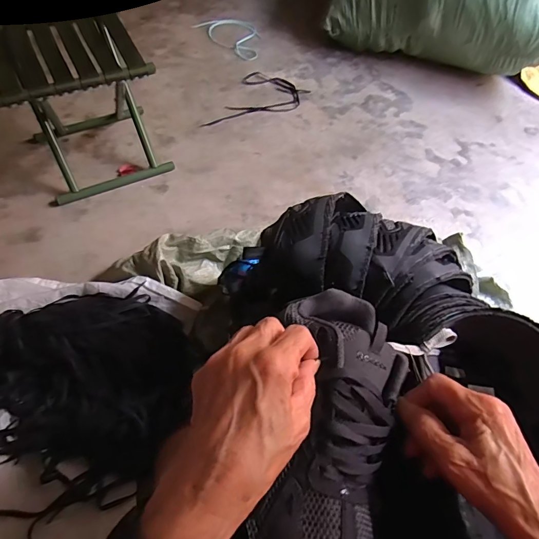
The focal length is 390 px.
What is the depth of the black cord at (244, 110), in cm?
122.7
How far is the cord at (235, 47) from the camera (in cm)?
139.6
